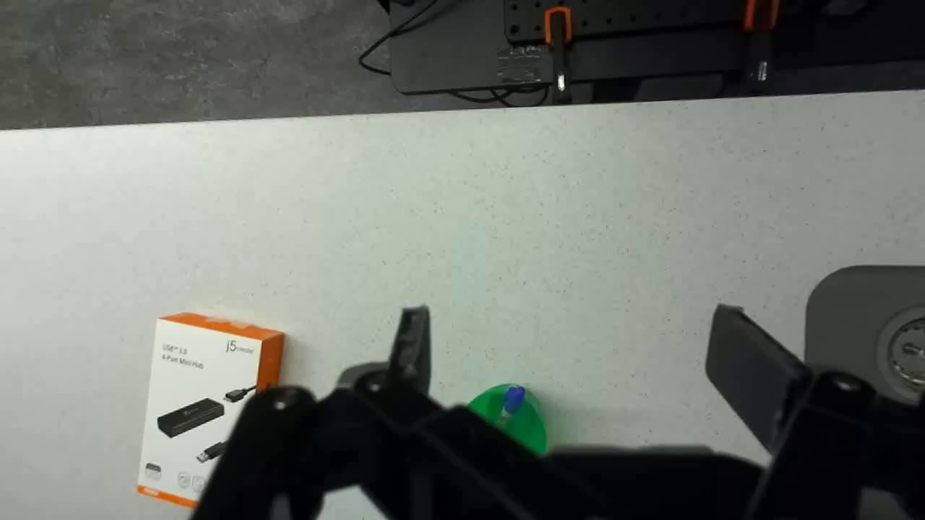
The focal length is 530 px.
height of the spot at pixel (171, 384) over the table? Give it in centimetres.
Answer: 4.4 cm
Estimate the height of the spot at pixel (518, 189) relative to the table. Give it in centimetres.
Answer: 0.0 cm
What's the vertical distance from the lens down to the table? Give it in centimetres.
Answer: 52.9 cm
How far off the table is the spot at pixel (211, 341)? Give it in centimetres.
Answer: 4.3 cm
